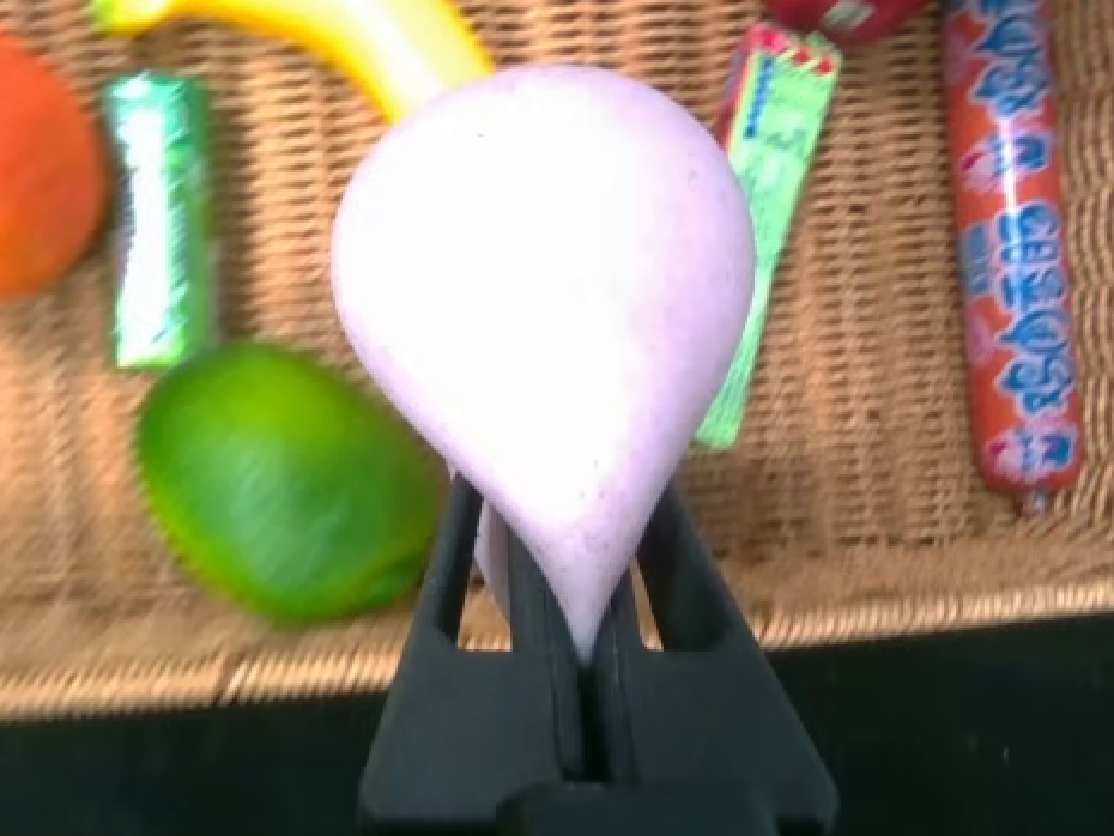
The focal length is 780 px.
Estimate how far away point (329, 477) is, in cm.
18.0
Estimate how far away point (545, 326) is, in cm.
9.1
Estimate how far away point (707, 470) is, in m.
0.252
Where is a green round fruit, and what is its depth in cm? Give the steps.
Location: (286, 468)
Endpoints: (215, 588), (350, 386)
Span in pixels = sqrt((350 - 215)**2 + (588 - 386)**2) = 243 px
Physical span ~ 5.8 cm
Distance = focal length * physical span / span in pixels = 780 * 5.8 / 243 = 18.6 cm
